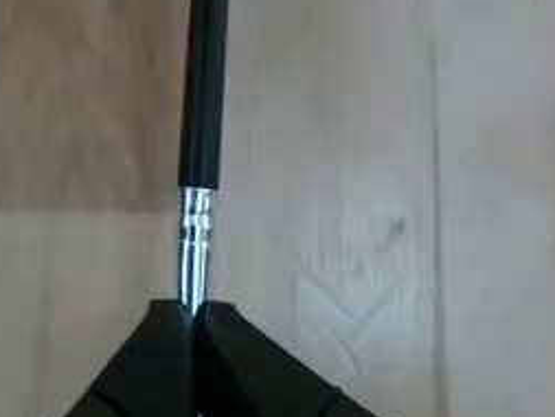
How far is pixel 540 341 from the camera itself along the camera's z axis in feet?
0.467

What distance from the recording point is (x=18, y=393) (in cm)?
12.1

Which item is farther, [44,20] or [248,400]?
[44,20]

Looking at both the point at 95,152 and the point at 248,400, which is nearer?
the point at 248,400

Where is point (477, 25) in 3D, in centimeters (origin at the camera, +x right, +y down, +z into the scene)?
(3.7, -3.6, 14.9)

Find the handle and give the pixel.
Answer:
[202,12]

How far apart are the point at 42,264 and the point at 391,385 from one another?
0.067 metres

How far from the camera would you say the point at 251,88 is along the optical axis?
0.453ft

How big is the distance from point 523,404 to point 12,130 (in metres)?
0.106

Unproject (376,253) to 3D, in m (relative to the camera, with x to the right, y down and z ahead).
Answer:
(0.017, 0.008, 0.138)

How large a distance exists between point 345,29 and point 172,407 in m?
0.094

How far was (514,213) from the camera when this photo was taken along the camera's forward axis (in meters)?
0.145

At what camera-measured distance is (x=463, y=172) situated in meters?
0.144

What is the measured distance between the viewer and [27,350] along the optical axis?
123 mm

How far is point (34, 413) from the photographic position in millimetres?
122

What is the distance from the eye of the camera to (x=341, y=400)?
0.251 ft

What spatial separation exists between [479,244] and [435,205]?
0.035ft
